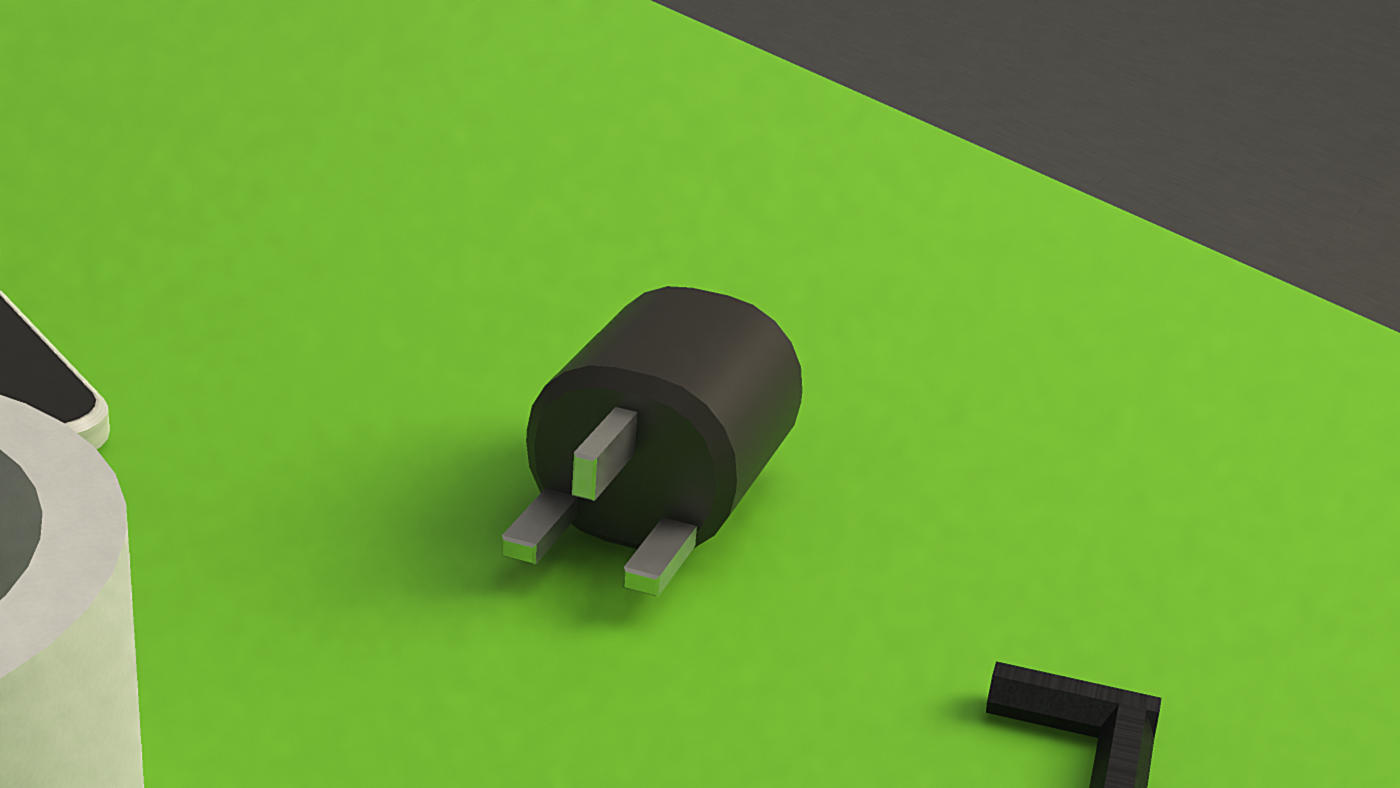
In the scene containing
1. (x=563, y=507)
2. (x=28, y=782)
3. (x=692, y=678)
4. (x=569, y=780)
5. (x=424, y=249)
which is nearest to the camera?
(x=28, y=782)

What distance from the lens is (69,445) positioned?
27.5 centimetres

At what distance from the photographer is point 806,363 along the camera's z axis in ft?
1.398

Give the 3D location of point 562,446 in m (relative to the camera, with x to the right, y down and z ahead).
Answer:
(-0.024, 0.009, 0.347)

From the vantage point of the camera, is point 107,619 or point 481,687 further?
point 481,687

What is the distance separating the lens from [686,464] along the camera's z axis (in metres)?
0.340

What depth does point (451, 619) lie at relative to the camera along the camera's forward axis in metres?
0.330

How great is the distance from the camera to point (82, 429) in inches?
14.30

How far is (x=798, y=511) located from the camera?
370 millimetres

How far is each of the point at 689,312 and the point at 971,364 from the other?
9.3 cm

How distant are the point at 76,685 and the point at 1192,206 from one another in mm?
2781

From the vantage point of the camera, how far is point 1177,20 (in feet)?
12.390

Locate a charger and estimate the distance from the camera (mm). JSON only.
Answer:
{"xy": [658, 429], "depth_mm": 339}

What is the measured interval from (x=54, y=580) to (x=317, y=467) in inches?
4.98

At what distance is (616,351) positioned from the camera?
34.6cm

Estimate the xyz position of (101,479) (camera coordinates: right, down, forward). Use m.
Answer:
(-0.080, 0.011, 0.267)

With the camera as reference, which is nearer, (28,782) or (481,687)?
(28,782)

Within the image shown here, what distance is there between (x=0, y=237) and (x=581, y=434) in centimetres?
18.0
